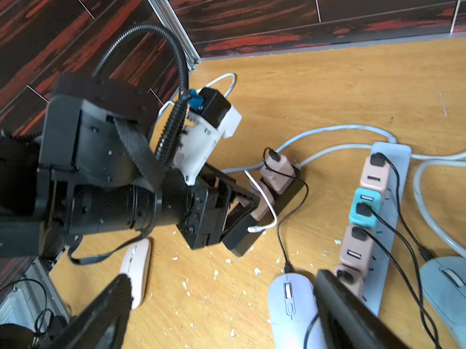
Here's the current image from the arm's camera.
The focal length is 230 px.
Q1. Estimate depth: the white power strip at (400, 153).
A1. 308 mm

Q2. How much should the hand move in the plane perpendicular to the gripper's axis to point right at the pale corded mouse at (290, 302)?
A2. right by 79 mm, down by 178 mm

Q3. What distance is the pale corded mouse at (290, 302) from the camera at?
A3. 269 mm

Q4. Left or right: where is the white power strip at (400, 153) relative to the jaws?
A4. right

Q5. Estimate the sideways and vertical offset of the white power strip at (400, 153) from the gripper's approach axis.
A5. right by 238 mm, down by 50 mm

